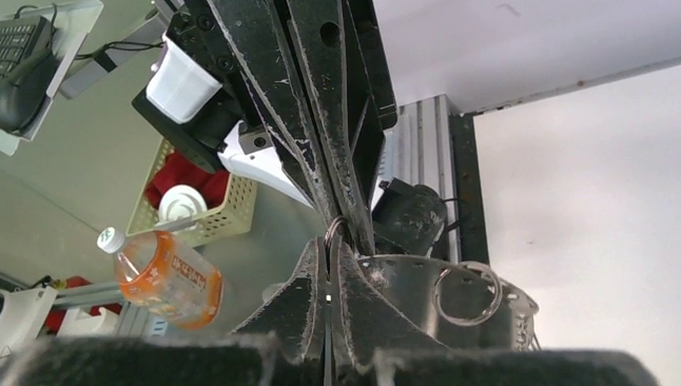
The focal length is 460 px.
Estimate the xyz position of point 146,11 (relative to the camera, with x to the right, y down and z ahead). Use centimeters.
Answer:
(-28.8, -26.9, 66.8)

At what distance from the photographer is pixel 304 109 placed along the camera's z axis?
165 millimetres

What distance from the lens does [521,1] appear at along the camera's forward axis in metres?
0.607

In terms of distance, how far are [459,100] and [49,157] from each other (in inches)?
47.77

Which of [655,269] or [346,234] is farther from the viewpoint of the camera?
[655,269]

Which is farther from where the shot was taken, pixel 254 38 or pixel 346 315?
pixel 254 38

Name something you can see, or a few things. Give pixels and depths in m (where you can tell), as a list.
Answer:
- small ring (334,228)
- orange bottle (167,275): 0.593 m

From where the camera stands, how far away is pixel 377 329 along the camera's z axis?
3.10 inches

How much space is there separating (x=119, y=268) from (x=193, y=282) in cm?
9.9

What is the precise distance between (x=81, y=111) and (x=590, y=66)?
1156 millimetres

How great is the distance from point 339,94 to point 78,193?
1.536m

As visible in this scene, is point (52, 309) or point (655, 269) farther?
point (52, 309)

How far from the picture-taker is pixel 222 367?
1.24 inches

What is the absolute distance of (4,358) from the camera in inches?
30.52

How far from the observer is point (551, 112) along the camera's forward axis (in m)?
0.638

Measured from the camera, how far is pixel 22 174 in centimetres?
140.4

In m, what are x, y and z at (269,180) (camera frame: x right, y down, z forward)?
(-0.082, -0.014, 0.520)

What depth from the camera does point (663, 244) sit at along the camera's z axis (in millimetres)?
475
